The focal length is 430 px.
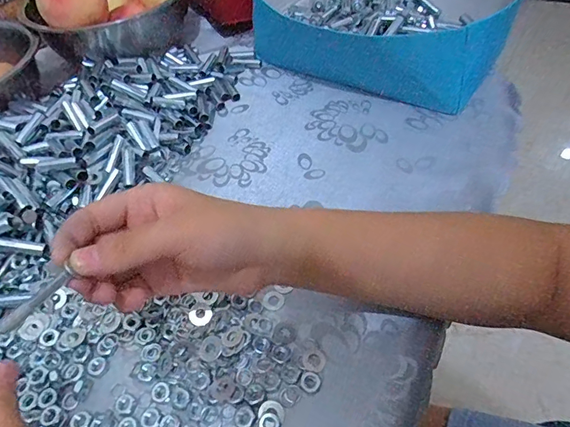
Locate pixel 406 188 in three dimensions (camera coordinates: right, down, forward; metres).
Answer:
(0.114, -0.024, 0.407)

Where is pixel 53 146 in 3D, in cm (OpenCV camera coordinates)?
(-23.7, -6.9, 43.0)

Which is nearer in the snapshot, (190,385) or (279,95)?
(190,385)

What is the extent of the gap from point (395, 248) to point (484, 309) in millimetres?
78

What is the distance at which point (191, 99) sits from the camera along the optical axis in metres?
0.501

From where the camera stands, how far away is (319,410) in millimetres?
286

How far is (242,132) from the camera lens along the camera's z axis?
1.575 ft

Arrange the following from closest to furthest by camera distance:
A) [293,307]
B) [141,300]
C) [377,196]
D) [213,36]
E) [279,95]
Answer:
[141,300] < [293,307] < [377,196] < [279,95] < [213,36]

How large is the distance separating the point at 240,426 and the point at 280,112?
1.093 ft

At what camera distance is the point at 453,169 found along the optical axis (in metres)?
0.418

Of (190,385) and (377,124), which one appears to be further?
(377,124)

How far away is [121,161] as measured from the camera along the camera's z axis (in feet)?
1.398

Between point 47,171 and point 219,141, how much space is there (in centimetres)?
17.5

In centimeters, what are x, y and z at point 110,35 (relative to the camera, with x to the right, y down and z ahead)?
(-22.4, -23.0, 53.3)

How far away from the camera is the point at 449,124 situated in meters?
0.459

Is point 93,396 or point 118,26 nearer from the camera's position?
point 93,396

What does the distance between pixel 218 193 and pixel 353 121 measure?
0.172 metres

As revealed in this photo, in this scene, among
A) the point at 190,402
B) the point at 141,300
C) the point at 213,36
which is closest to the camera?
the point at 141,300

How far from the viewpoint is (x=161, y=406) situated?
293 millimetres

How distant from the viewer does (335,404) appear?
11.34 inches

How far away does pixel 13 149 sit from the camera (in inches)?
16.38

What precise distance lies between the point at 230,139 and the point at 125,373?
0.859ft

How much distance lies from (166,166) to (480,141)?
0.328 meters
